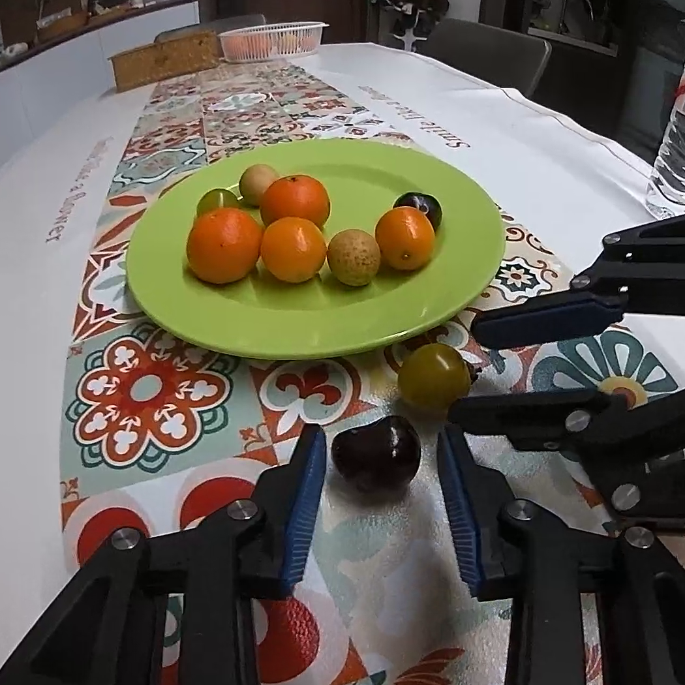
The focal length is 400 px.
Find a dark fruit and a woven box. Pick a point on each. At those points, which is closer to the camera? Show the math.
Dark fruit: at (376, 456), depth ≈ 12.1 cm
Woven box: at (195, 53), depth ≈ 66.6 cm
Compare the depths: 12.1 < 66.6
Answer: dark fruit
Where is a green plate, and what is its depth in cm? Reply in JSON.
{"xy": [260, 315], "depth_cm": 16.9}
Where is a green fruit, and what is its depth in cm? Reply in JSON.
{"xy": [213, 200], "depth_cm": 21.3}
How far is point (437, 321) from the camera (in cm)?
16.2
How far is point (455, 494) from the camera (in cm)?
8.9
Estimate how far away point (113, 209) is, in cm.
26.4
